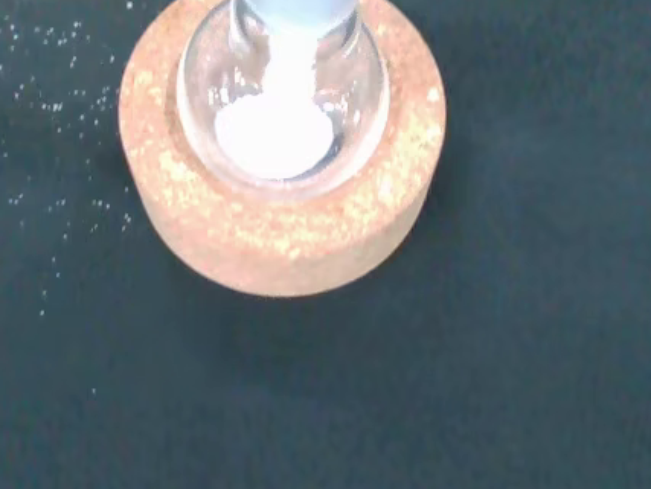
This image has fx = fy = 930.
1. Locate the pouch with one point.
I can't tell, because I don't see any pouch.
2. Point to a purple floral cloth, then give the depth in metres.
I can't spot any purple floral cloth.
